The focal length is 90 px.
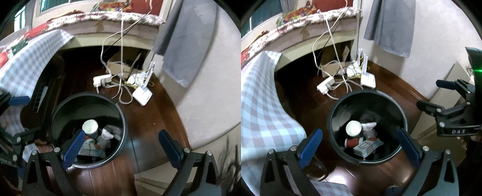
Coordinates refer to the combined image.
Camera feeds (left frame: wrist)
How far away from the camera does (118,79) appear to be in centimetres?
72.0

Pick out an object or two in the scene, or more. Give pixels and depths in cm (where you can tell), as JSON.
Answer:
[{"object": "round black trash bin", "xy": [122, 119], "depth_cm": 26.2}, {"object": "white paper cup", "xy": [90, 126], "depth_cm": 39.5}, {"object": "cardboard box", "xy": [119, 66], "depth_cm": 68.1}, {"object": "checked cloth", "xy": [30, 60]}, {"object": "power strip", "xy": [102, 79], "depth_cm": 63.6}, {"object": "white router", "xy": [142, 95], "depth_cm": 62.1}]

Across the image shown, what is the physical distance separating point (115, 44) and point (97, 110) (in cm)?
49.3

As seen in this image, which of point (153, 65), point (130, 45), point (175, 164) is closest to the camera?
point (175, 164)

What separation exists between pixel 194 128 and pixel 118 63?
2.417 feet

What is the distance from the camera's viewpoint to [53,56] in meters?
0.42

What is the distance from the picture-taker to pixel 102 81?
63.8 cm

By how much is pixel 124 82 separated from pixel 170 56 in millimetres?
431

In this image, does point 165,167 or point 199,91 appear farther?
point 199,91

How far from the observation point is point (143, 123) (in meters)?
0.54

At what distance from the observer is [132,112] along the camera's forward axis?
1.886 ft

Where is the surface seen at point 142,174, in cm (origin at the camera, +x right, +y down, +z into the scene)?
(9.6, 31.6, 32.2)

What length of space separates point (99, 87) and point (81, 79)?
0.18 meters

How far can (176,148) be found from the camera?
68mm

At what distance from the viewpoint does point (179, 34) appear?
22.9 centimetres

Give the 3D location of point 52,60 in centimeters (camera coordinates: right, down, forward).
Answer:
(-45.6, -28.9, 43.5)

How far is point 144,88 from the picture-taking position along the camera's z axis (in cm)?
65.2

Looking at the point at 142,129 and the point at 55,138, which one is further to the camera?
the point at 142,129
